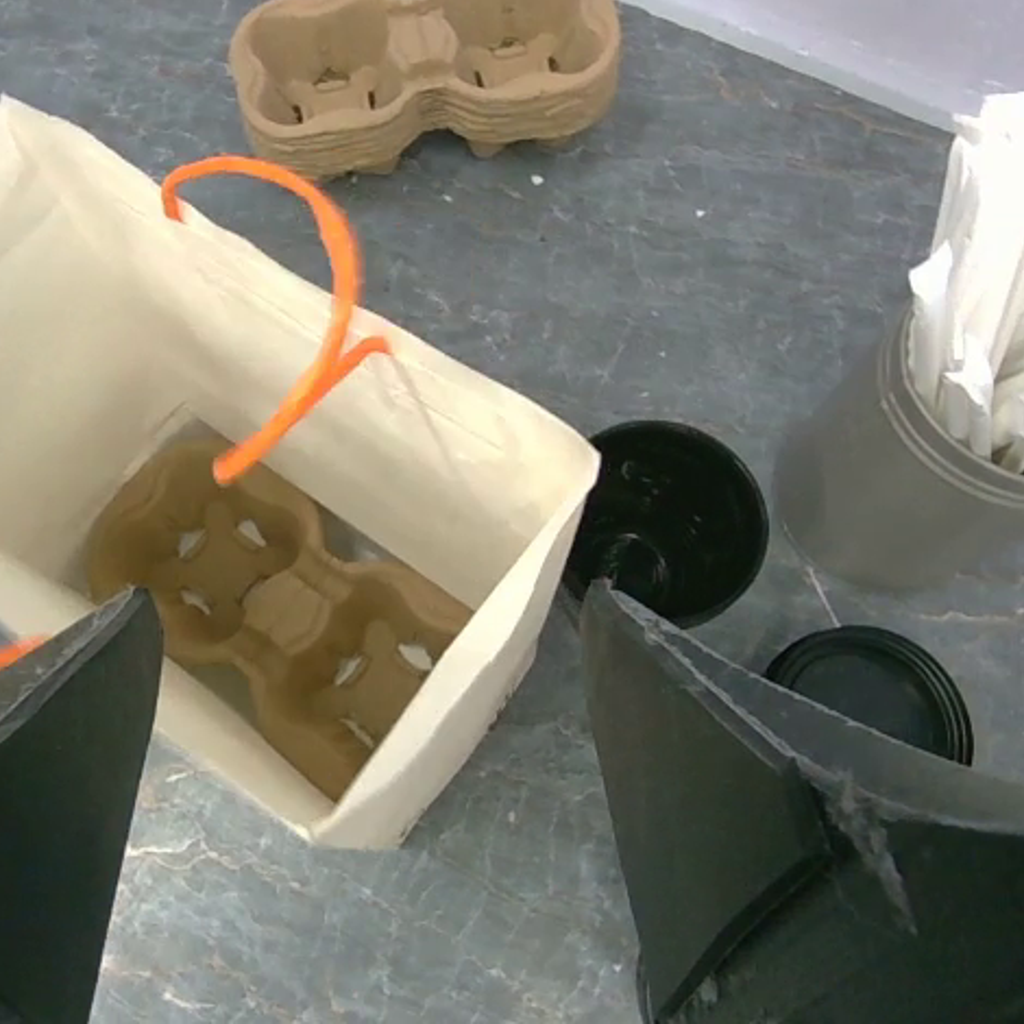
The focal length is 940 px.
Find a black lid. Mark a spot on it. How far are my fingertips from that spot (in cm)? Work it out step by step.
Where the fingertips would meet: pixel (368, 610), depth ≈ 15.0 cm
Black lid: pixel (855, 665), depth ≈ 43.8 cm
Ahead = object depth − fingertip depth = 43.8 − 15.0 = 28.8 cm
Right of the fingertips ≈ 22.4 cm
Down from the fingertips ≈ 5.9 cm
Straight-line distance = √(ahead² + right² + down²) = √(28.8² + 22.4² + 5.9²) = 37.0 cm
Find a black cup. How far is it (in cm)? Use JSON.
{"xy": [674, 513], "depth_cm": 43.6}
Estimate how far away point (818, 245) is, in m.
0.541
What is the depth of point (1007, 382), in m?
0.308
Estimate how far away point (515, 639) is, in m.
0.240
